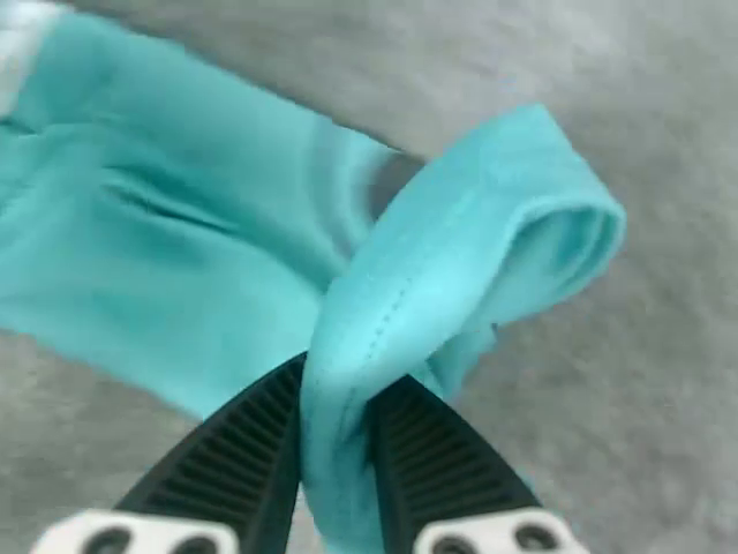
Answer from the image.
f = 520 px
Give the depth of the teal shirt @ (461, 266) relative to the camera.
Answer:
0.107 metres
Give the range difference of the spot at (278, 58) relative to the spot at (428, 443).
Answer:
0.084 metres
Range to the spot at (113, 519)?
Answer:
0.070 metres
